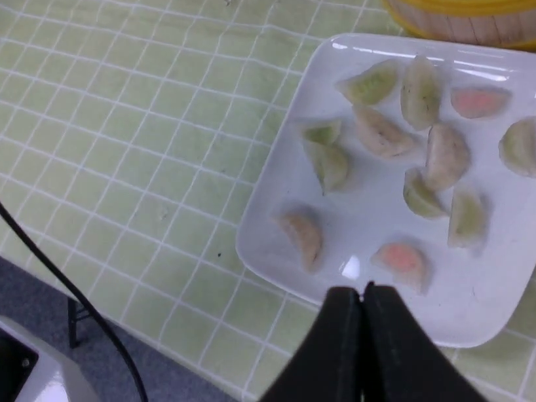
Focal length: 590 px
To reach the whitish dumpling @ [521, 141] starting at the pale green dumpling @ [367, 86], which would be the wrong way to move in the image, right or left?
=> Left.
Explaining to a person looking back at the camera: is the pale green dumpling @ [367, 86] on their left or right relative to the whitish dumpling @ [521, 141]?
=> Right.
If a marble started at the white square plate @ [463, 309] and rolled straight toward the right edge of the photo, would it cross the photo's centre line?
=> No.
